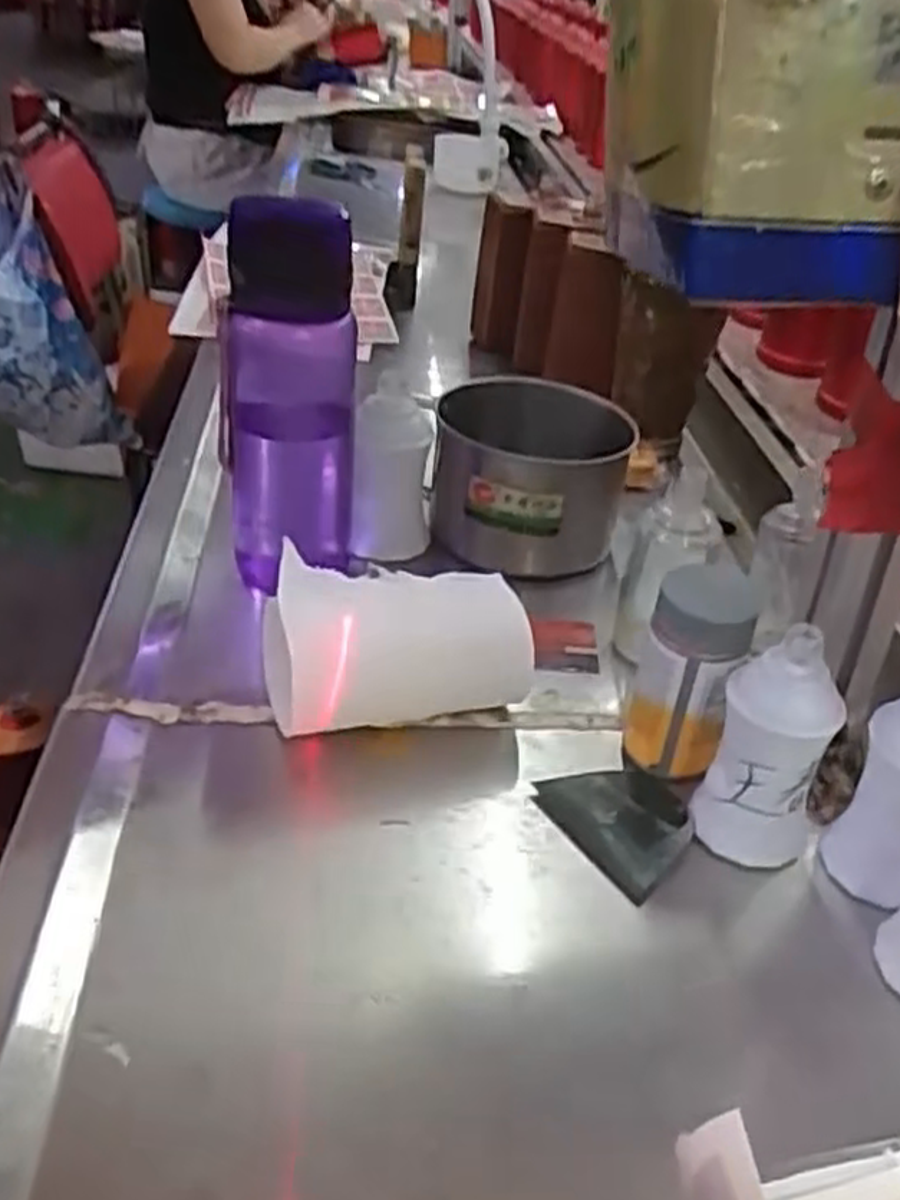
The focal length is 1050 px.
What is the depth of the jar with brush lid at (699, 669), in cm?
54.5
